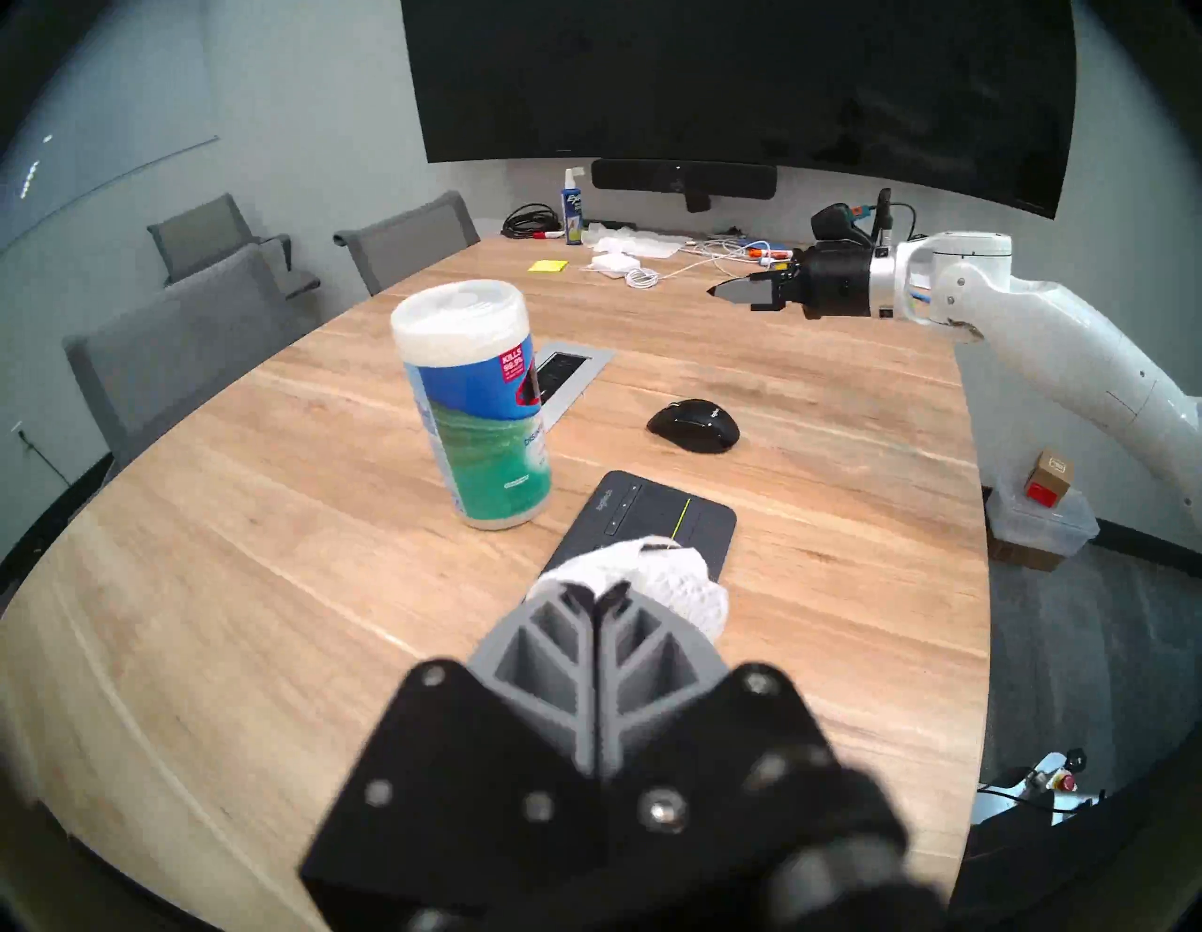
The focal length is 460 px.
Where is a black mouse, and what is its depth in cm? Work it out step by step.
Location: (695, 425)
Edge pixels: (664, 408), (734, 444)
Size in the image = √((734 − 664)² + (444 − 408)²) = 79 px
Physical size ≈ 9.0 cm
Distance = focal length × physical size ÷ size in the image = 460 × 9.0 ÷ 79 = 52.4 cm
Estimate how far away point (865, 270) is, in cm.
41.4
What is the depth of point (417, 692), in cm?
7.4
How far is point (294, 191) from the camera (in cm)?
178.1
